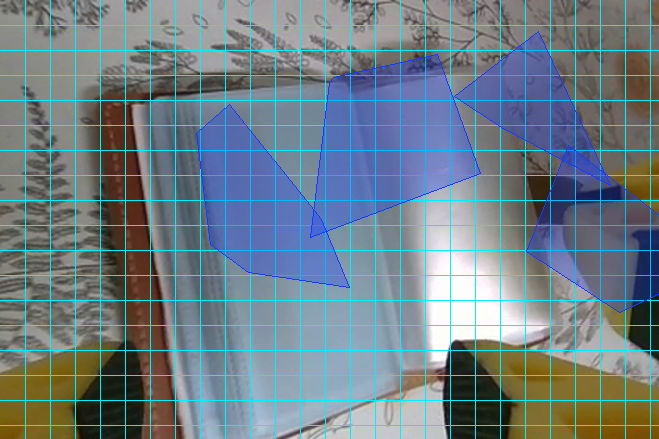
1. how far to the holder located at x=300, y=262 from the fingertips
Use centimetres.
I estimate 10.0 cm.
